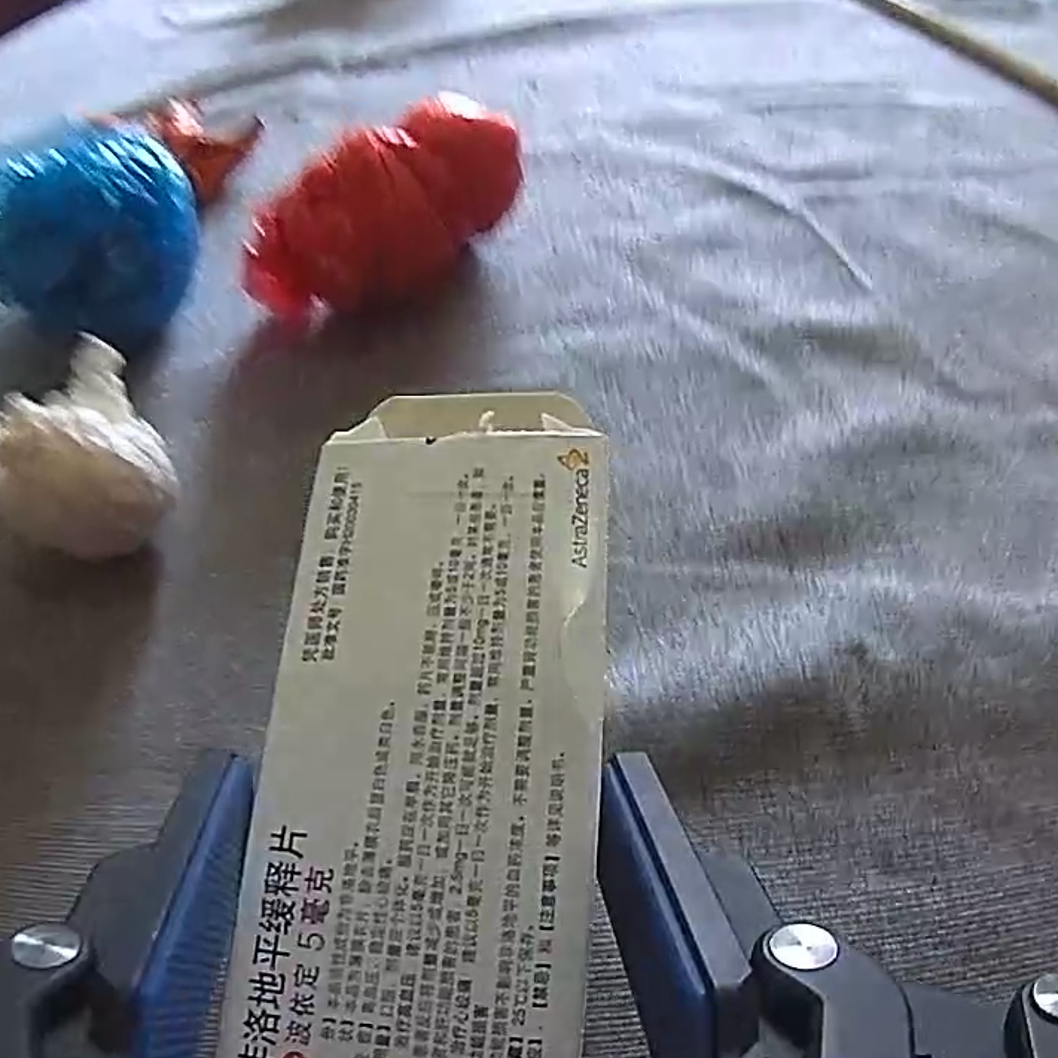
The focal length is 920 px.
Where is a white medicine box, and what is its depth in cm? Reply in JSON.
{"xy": [435, 764], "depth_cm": 11.5}
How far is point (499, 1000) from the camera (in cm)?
9.9
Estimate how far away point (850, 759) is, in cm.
15.1
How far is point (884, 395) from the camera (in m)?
0.202
